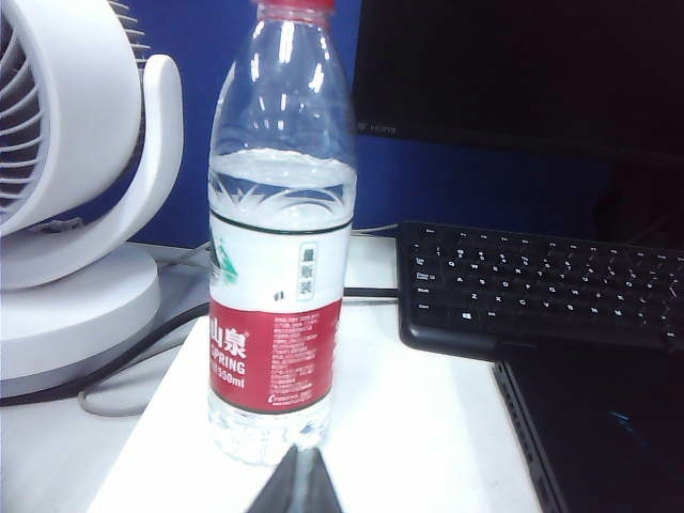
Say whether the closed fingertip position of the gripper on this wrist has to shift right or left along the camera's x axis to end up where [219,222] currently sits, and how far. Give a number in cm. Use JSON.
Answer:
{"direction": "left", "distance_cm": 4.4}

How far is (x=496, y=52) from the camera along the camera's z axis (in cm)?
37.4

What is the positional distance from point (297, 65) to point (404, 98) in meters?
0.225

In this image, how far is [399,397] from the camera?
30.5 cm

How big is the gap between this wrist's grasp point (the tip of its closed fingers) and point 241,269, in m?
0.116

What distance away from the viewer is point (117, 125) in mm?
325

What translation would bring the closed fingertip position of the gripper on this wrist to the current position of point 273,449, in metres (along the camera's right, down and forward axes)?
(-0.028, 0.053, 0.137)

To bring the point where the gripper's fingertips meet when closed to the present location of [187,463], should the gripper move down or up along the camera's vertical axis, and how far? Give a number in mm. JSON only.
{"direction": "down", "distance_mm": 62}

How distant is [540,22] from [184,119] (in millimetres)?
360

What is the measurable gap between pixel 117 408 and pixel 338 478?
171 millimetres

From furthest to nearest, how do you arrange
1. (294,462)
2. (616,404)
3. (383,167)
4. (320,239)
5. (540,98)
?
(383,167) > (540,98) > (616,404) > (320,239) > (294,462)

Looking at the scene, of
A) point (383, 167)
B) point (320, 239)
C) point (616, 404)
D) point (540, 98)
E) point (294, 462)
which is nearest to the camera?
point (294, 462)

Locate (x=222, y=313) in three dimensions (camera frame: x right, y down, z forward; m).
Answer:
(-0.056, 0.024, 0.213)

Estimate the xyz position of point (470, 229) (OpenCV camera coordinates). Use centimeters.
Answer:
(11.2, -2.7, 45.3)

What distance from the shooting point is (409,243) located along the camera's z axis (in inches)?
16.97

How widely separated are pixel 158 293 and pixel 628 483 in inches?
14.12

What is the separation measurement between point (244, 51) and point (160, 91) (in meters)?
0.201

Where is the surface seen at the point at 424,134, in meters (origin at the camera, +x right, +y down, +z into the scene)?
(0.061, -0.103, 0.404)

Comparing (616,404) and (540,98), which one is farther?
(540,98)

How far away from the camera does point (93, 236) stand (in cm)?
36.8

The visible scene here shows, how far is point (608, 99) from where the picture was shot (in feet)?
1.267

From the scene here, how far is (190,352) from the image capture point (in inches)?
12.37

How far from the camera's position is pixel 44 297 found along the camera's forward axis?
0.355 m

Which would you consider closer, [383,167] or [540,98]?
[540,98]

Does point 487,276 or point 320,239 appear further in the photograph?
point 487,276

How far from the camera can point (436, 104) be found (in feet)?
1.288

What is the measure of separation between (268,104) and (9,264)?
0.919 ft
